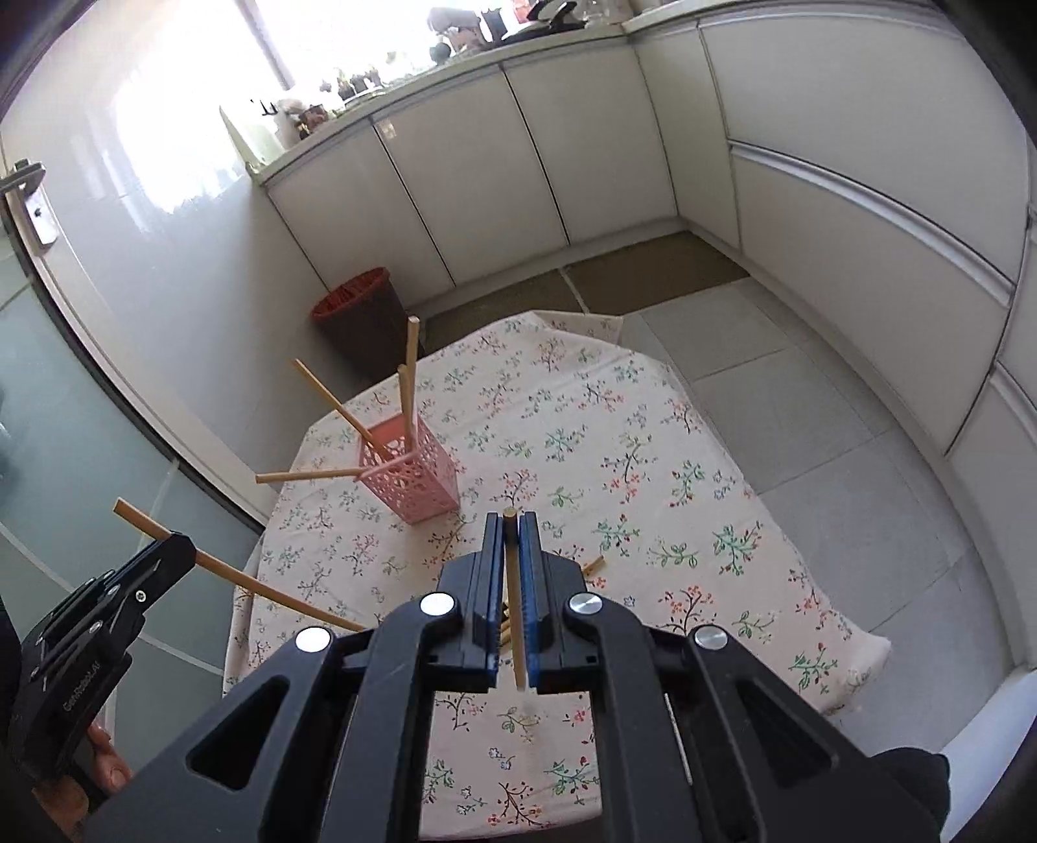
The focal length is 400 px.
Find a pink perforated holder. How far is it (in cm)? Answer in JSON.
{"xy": [415, 484], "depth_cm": 40.2}
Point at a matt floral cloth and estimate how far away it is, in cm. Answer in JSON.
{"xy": [567, 425], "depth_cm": 46.0}
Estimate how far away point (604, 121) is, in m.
0.911
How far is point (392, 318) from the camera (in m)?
1.081
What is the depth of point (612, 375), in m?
0.488
